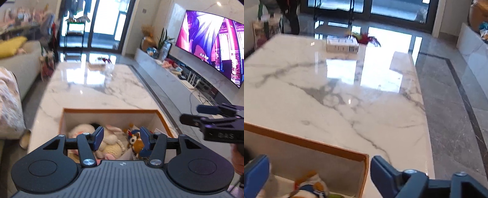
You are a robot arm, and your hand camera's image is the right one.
what depth is the small white carton at pixel (342, 44) at
Report lengths in m.
Answer: 0.853
Let me know the depth of the spot at pixel (436, 197). Report lengths in m.
Answer: 0.082
Estimate how far from the lens the spot at pixel (476, 110) is. Report lengths in m.
Answer: 1.489
I want to know how far the spot at pixel (486, 44) is from the camera. Report lengths in m.
Answer: 1.786
The spot at pixel (383, 102) — depth? Report lengths in m.
Answer: 0.638
Find the distance between the spot at pixel (318, 3) and the camera. Report lengths in m.
Answer: 2.700
Quick one: the spot at pixel (417, 4) or the spot at pixel (342, 193), which is farther out from the camera?
Answer: spot at pixel (417, 4)
